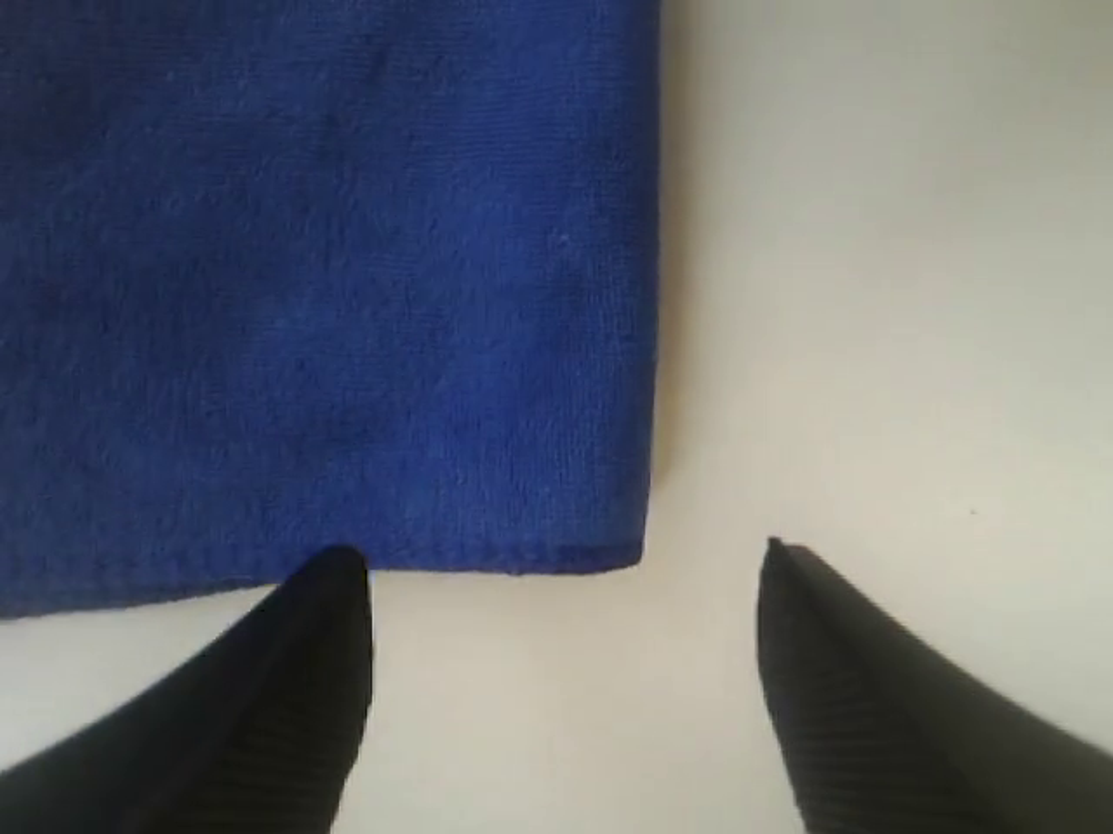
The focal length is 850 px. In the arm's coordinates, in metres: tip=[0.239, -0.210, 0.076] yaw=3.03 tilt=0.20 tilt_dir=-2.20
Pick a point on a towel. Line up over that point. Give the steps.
Towel: at (331, 244)
Where the gripper would land: (536, 490)
Error right in the image: about -0.040 m
Error up in the image: about 0.048 m
Image right, in the arm's axes = (cos(yaw), sin(yaw)) = (cos(3.03), sin(3.03)) = (-0.994, 0.111)
Image up, in the arm's axes = (-sin(yaw), cos(yaw)) = (-0.111, -0.994)
Move = error right * image right + error up * image up = -0.040 * (-0.994, 0.111) + 0.048 * (-0.111, -0.994) = (0.034, -0.052) m
New position = tip + move = (0.239, -0.210) + (0.034, -0.052) = (0.273, -0.262) m
Length of the move = sqrt(0.034^2 + (-0.052)^2) = 0.062 m
Already lined up (within 0.02 m)? 0.062 >= 0.02, so no
